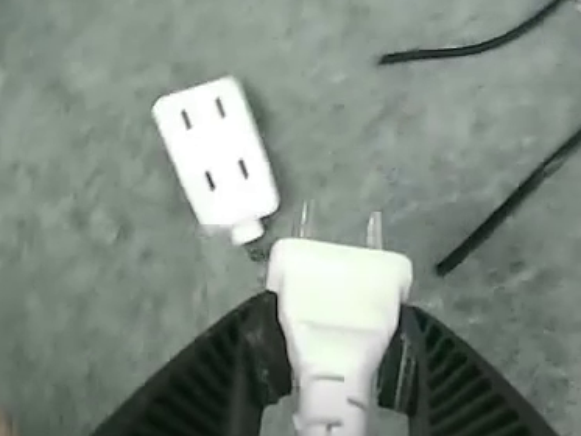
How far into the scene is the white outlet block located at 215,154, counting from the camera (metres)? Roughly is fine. Roughly 0.25 m.
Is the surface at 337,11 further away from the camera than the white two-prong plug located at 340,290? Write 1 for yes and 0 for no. 1
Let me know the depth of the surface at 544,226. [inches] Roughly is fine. Estimated at 12 in.
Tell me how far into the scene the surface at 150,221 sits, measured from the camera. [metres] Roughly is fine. 0.27 m.
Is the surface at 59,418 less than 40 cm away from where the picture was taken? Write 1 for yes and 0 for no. 1
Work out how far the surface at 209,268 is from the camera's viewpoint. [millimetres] Looks like 272 mm.
